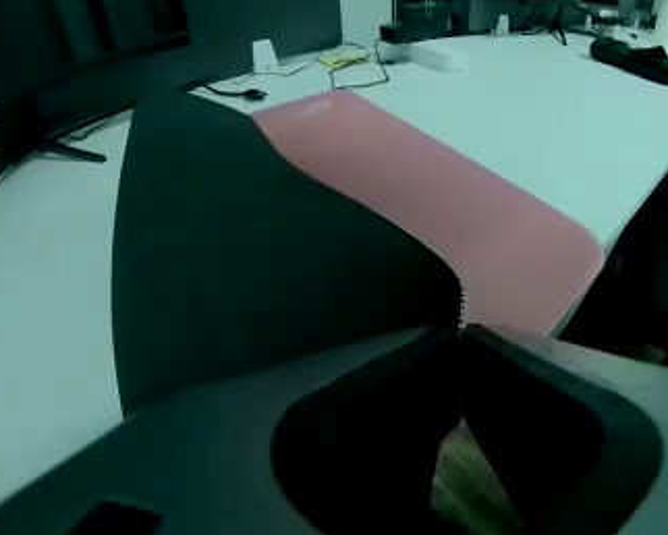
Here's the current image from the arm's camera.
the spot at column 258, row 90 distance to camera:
0.44 meters
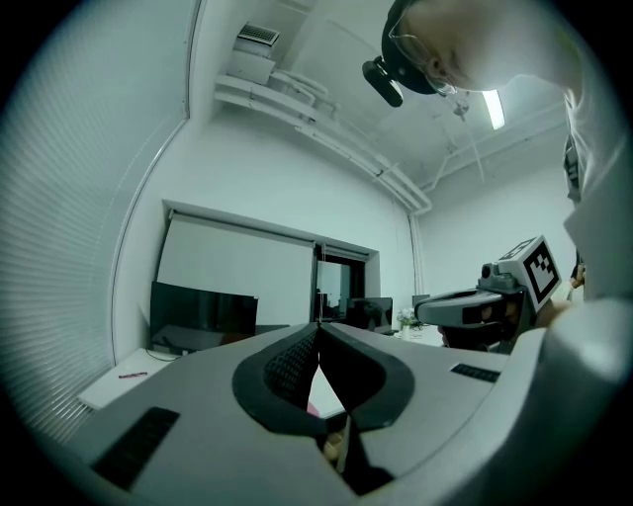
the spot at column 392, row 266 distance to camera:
2.03 meters
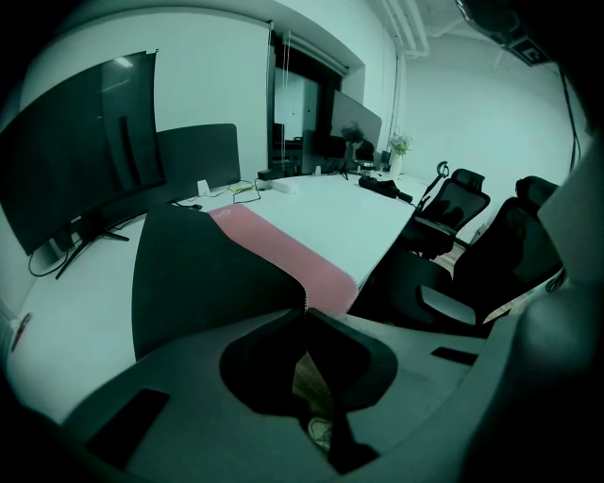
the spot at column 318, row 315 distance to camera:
0.09 meters
